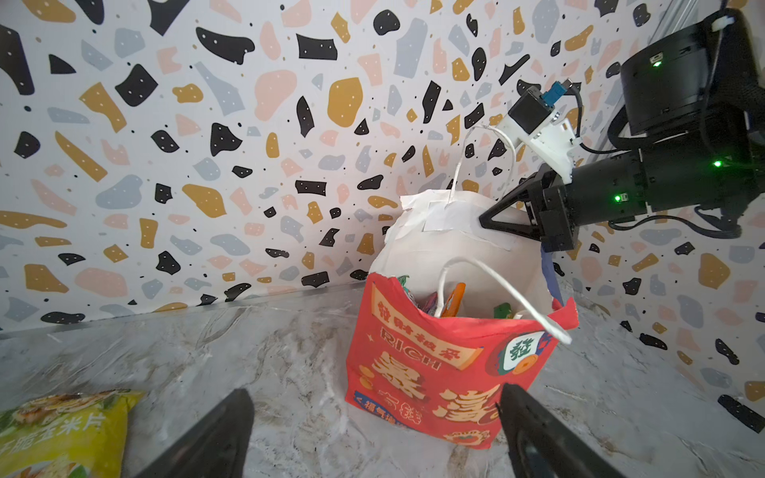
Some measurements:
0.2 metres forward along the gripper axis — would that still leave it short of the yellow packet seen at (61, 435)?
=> No.
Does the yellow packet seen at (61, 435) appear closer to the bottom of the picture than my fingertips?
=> Yes.
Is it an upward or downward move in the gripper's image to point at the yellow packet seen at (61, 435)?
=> Down.
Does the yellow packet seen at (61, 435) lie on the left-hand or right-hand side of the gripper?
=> Left.
